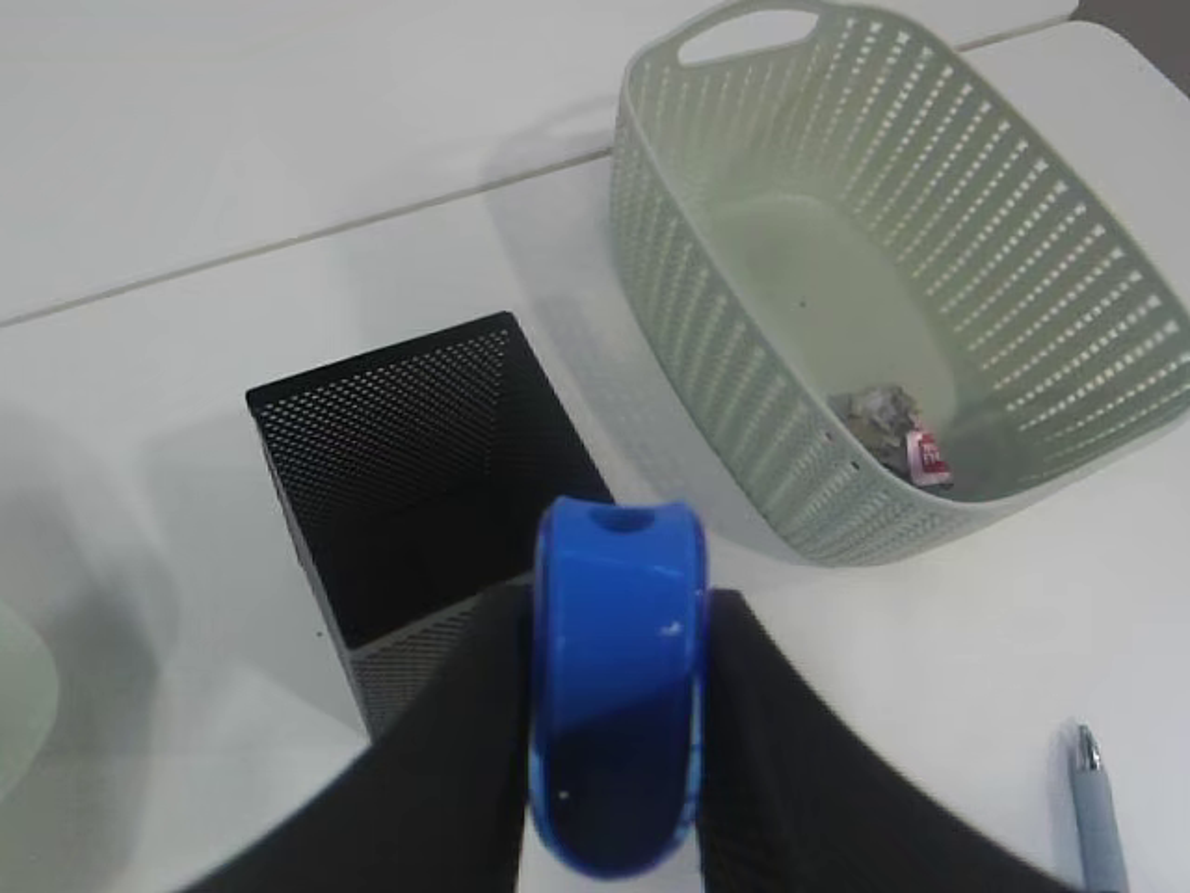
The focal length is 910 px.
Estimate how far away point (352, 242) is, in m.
0.387
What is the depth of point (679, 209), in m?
0.306
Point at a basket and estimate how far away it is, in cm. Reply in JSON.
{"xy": [893, 279], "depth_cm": 43.2}
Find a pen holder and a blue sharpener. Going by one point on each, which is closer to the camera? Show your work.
Pen holder: at (400, 467), depth ≈ 29.2 cm
Blue sharpener: at (614, 698), depth ≈ 9.6 cm
Comparison: 9.6 < 29.2
Closer to the camera: blue sharpener
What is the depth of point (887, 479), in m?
0.265
